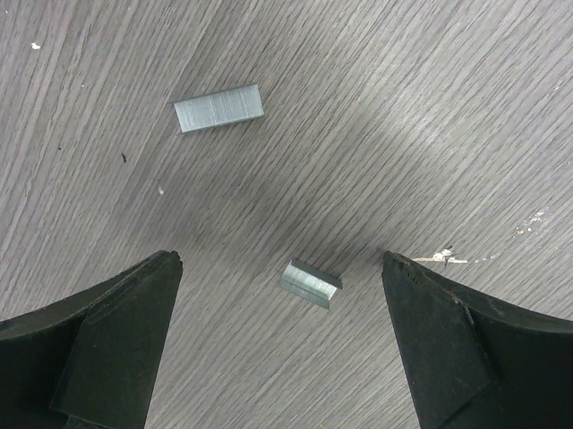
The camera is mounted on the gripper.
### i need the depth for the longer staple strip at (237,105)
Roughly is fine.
It's roughly 14 centimeters from the lens.

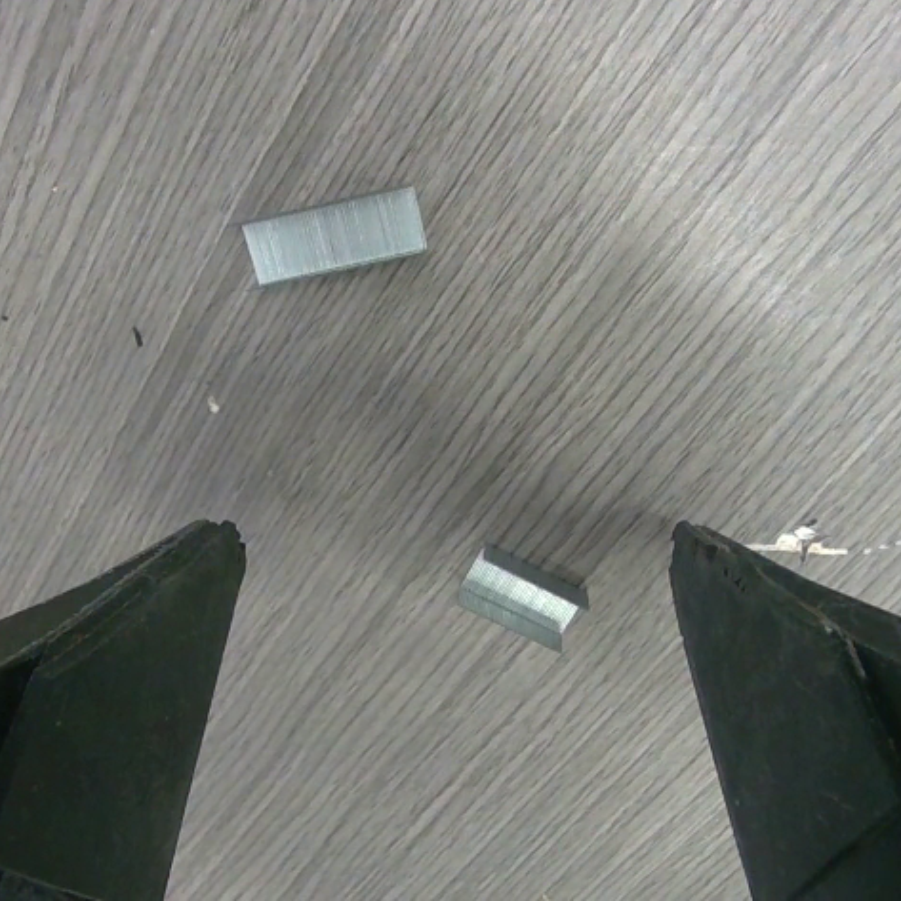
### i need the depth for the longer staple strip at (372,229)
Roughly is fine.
It's roughly 14 centimeters from the lens.

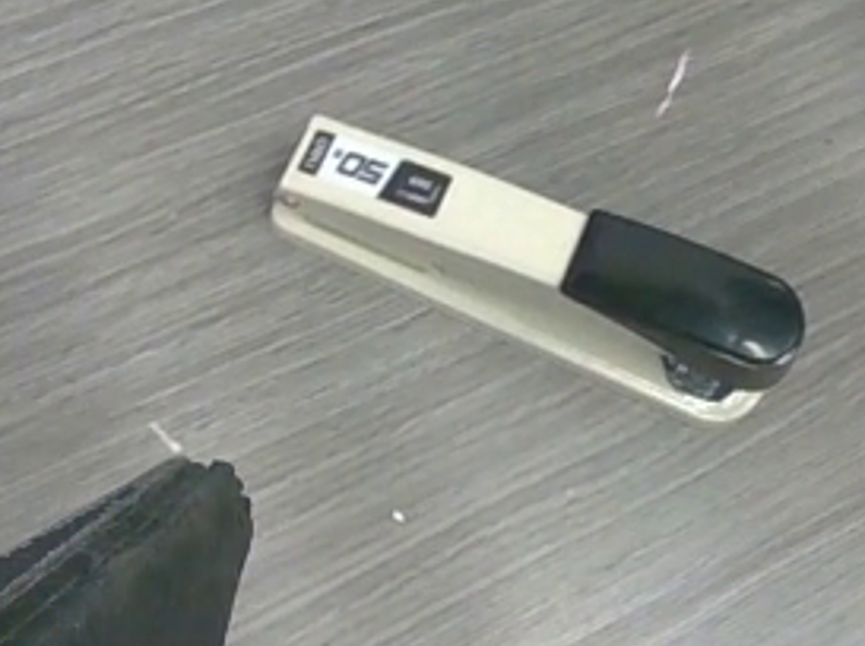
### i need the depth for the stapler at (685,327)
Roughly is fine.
It's roughly 32 centimeters from the lens.

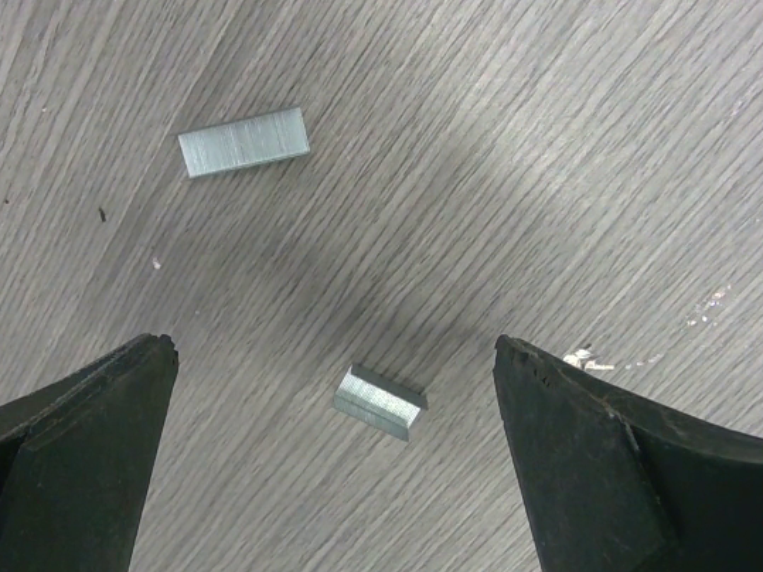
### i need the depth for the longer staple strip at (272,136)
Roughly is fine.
It's roughly 15 centimeters from the lens.

